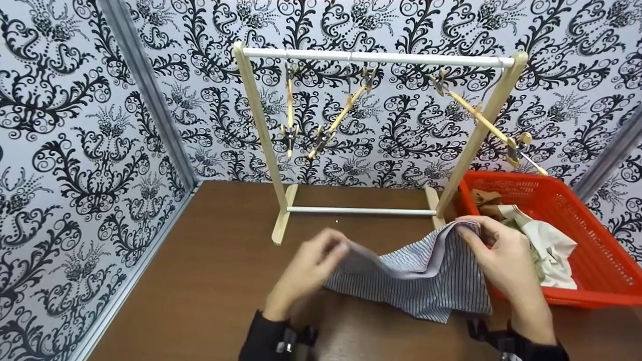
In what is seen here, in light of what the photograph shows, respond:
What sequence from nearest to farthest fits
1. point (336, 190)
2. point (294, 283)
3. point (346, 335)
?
point (294, 283) < point (346, 335) < point (336, 190)

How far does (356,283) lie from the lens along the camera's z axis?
1.845ft

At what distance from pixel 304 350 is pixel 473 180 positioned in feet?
2.155

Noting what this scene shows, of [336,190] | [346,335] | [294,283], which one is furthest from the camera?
[336,190]

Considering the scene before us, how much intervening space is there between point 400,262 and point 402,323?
0.143m

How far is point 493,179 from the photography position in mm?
768

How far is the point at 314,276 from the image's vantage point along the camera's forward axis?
41.4 centimetres

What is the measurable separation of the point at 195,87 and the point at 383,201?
1.997ft

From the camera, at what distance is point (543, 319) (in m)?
0.333

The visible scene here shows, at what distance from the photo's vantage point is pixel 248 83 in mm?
466

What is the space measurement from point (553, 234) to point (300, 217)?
0.622m

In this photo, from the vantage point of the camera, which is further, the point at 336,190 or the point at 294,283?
the point at 336,190

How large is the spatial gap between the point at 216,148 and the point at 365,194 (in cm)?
48.1

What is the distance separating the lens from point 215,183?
2.903 feet

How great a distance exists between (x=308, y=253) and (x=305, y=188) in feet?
1.382

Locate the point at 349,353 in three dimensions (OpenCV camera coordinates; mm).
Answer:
(55, 324, 484)

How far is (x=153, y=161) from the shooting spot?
2.424 feet

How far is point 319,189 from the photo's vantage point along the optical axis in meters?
0.843

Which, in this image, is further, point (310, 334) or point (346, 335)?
point (346, 335)

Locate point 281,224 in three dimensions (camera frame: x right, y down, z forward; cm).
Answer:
(-10.1, 12.4, 70.8)

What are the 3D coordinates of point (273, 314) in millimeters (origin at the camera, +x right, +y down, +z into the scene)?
(-69, 206, 396)

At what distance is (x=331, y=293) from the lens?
1.881ft

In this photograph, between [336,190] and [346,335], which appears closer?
[346,335]
